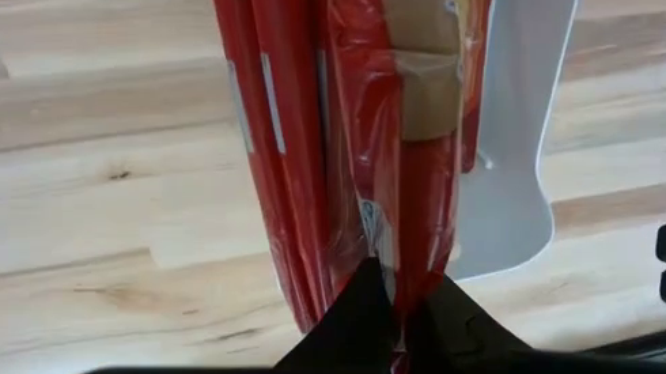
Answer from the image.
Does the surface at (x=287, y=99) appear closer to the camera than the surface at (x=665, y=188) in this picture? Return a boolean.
True
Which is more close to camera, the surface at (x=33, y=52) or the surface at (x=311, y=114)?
Pretty sure it's the surface at (x=311, y=114).
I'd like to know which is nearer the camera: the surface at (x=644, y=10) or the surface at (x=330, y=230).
The surface at (x=330, y=230) is the nearer one.
